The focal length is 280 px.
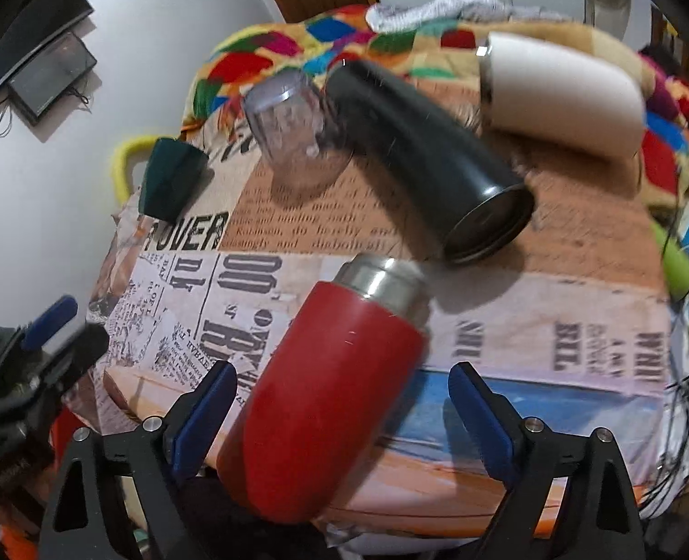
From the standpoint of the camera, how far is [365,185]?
201 mm

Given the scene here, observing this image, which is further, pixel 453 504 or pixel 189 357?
pixel 189 357

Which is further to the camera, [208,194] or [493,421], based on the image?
[208,194]

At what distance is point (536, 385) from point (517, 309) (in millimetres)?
43

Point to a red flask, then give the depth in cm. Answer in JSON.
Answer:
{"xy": [321, 399], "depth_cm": 9.6}

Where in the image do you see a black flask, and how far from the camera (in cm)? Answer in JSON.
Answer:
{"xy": [422, 157], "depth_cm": 12.8}

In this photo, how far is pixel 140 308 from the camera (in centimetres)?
24.0

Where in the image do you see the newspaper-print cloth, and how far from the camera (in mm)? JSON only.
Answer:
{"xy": [532, 354], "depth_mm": 122}

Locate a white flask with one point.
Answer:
(564, 90)

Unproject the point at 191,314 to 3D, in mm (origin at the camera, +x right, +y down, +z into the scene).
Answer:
(-126, 27, 208)

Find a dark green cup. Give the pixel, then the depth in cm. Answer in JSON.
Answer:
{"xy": [173, 180], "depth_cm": 24.6}

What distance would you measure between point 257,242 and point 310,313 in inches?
4.75

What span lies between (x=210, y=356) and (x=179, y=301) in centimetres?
7.0

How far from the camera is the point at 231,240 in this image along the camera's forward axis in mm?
224

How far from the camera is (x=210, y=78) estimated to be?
1.730 ft

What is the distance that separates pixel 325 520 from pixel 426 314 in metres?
0.14

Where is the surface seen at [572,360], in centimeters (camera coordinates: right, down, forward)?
(12.4, 4.2, 11.2)

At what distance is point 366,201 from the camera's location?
195mm

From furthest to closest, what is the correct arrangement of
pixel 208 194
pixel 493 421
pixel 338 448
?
1. pixel 208 194
2. pixel 338 448
3. pixel 493 421

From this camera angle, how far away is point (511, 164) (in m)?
0.17

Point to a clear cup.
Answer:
[294,129]

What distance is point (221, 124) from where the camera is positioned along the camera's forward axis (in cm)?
47.3

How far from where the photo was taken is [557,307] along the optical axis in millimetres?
125
